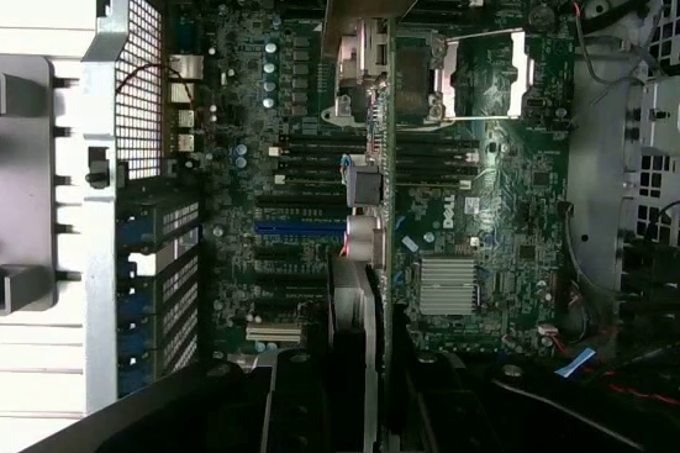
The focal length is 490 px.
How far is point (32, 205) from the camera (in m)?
0.393
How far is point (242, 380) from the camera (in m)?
0.100
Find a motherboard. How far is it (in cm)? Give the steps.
Location: (473, 98)
Edges: (179, 163), (566, 165)
Apparent size = √((566 − 179)² + (165 − 163)²) = 387 px
True size ≈ 29.9 cm
Distance from the camera = focal length × true size / apparent size = 490 × 29.9 / 387 = 37.9 cm
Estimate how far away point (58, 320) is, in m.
0.404
